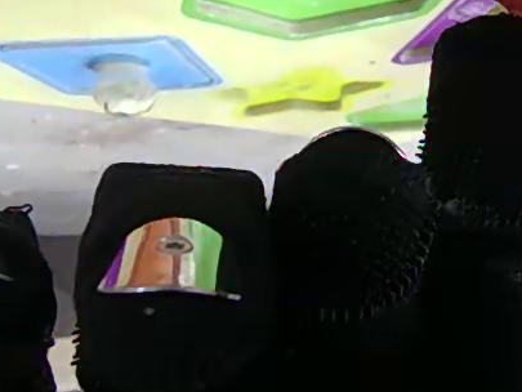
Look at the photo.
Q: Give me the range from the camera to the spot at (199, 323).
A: 7.5 centimetres
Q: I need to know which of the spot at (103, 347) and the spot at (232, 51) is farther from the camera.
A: the spot at (232, 51)
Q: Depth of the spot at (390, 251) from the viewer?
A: 8.1 centimetres
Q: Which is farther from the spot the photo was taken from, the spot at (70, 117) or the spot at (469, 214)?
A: the spot at (70, 117)
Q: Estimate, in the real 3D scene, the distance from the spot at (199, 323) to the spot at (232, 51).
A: 9.8 centimetres
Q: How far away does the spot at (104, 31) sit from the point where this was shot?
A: 14.2 centimetres
